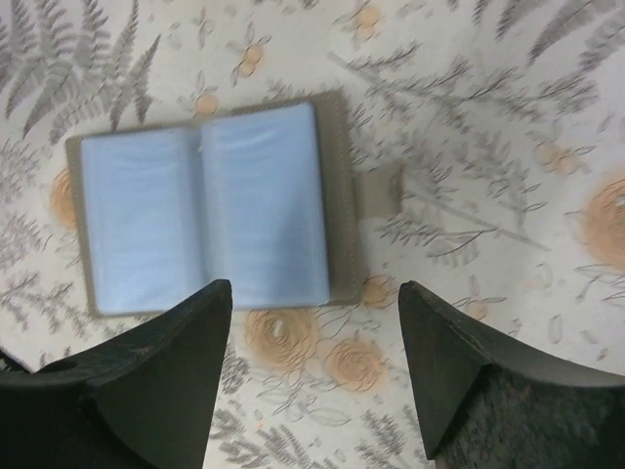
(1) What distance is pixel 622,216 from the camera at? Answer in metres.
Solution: 0.178
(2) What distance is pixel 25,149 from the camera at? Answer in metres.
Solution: 0.260
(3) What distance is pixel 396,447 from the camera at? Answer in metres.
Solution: 0.206
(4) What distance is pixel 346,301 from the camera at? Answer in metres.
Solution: 0.210
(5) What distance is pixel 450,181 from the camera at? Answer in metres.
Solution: 0.196
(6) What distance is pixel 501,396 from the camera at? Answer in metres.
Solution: 0.066
